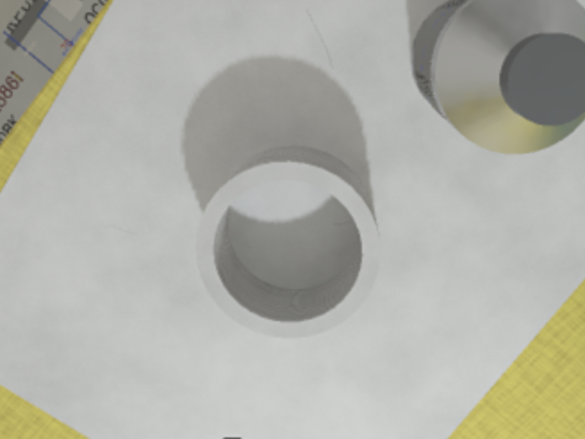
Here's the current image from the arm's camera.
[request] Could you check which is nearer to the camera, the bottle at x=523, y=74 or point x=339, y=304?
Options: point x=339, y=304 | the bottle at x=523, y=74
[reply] the bottle at x=523, y=74
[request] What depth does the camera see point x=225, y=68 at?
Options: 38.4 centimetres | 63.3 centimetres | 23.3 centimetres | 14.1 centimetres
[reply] 38.4 centimetres
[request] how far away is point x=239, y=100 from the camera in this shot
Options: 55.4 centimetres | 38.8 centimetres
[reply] 38.8 centimetres
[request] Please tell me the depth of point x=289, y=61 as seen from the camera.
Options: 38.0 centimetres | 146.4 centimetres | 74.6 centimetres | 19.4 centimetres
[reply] 38.0 centimetres
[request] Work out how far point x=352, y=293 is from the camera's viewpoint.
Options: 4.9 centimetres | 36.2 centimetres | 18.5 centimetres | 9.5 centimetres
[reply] 36.2 centimetres
